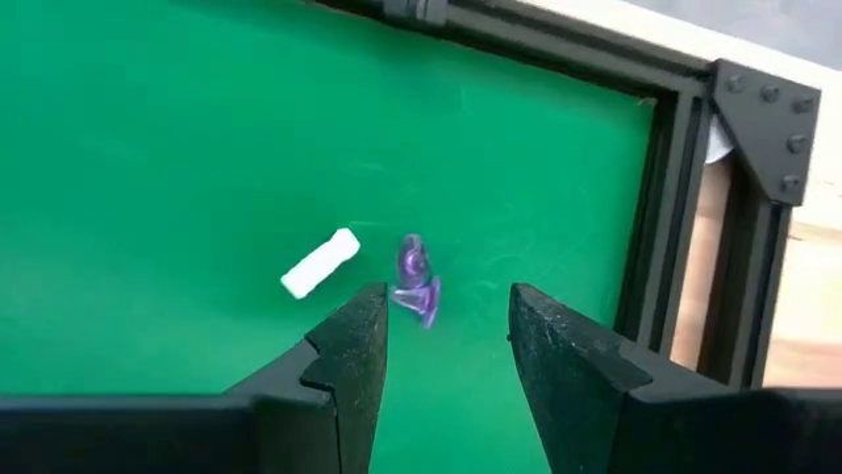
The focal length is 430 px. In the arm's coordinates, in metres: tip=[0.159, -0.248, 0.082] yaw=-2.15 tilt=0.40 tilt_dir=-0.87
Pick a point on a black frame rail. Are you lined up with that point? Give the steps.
Black frame rail: pixel (765, 105)
Going straight down, the gripper lands at: (421, 279)
Offset right in the image ≈ 0.161 m
Offset up in the image ≈ 0.081 m
Image right, in the arm's axes = (cos(yaw), sin(yaw)) = (cos(-2.15), sin(-2.15)) = (-0.547, -0.837)
Image up, in the arm's axes = (-sin(yaw), cos(yaw)) = (0.837, -0.547)
Move = offset right × image right + offset up × image up = 0.161 × (-0.547, -0.837) + 0.081 × (0.837, -0.547) = (-0.020, -0.179) m
New position = tip + move = (0.159, -0.248) + (-0.020, -0.179) = (0.139, -0.427) m
Distance to move = √((-0.020)² + (-0.179)²) = 0.180 m
Lined up (within 0.02 m)? 0.180 ≥ 0.02, so no
